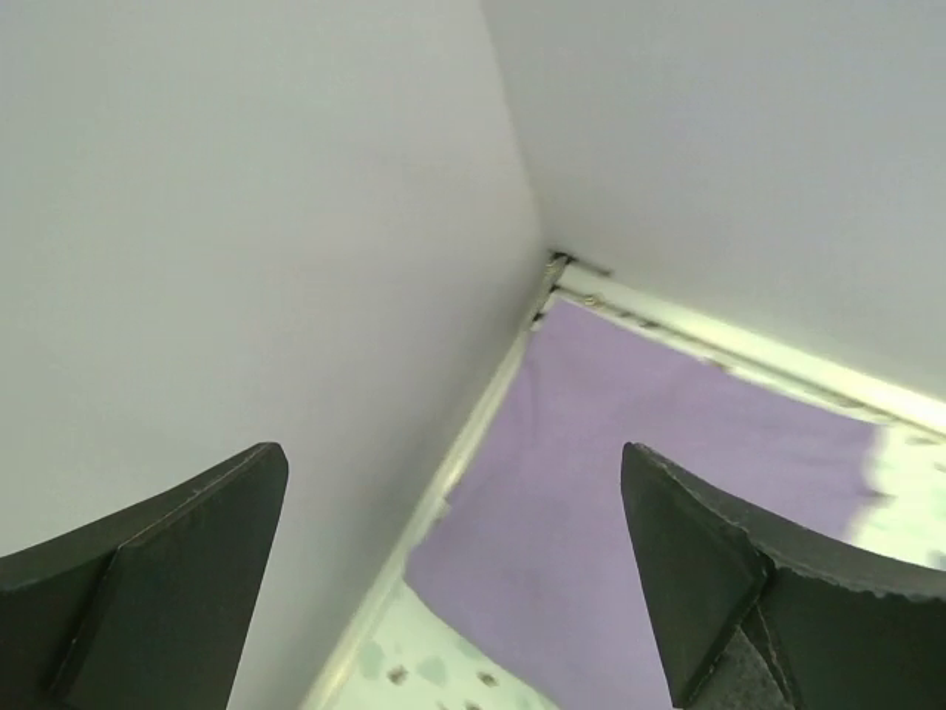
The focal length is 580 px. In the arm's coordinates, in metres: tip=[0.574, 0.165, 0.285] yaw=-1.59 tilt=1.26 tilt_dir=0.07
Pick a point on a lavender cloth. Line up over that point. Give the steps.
Lavender cloth: pixel (526, 568)
Where the gripper would land: (582, 547)
Error right in the image ~ -0.038 m
Error up in the image ~ -0.013 m
Image right, in the arm's axes = (cos(yaw), sin(yaw)) = (cos(-1.59), sin(-1.59)) = (-0.019, -1.000)
Image up, in the arm's axes = (-sin(yaw), cos(yaw)) = (1.000, -0.019)
Move = error right * image right + error up * image up = -0.038 * (-0.019, -1.000) + (-0.013) * (1.000, -0.019) = (-0.012, 0.038) m
Target = tip + move = (0.574, 0.165) + (-0.012, 0.038) = (0.562, 0.203) m
Distance to move = sqrt((-0.012)**2 + 0.038**2) = 0.040 m
Lined up already (within 0.02 m)? 0.040 >= 0.02, so no
